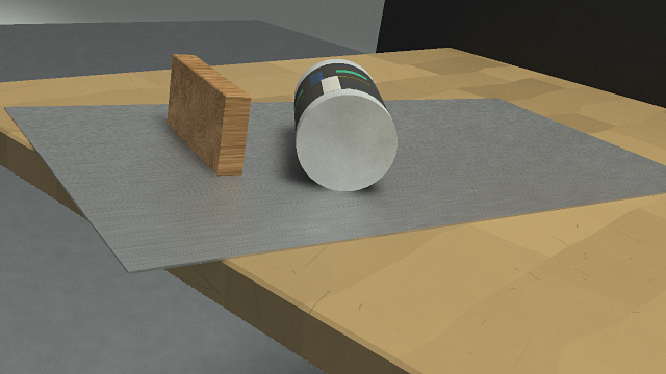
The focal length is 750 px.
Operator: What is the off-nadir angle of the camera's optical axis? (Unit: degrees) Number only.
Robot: 69
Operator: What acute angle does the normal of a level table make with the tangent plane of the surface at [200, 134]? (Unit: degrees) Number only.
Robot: 0
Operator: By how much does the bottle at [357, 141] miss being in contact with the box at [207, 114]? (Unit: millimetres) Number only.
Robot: 32
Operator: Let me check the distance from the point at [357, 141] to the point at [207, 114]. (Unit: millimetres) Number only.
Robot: 103
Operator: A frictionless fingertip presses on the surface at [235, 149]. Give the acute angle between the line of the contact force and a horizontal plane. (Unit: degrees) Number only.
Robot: 0
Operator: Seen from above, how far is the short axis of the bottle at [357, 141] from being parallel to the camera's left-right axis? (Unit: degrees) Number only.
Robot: 7
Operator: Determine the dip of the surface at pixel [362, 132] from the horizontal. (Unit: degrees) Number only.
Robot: 90
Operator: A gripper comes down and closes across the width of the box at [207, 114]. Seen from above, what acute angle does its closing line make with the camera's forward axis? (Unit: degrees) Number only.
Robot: 61
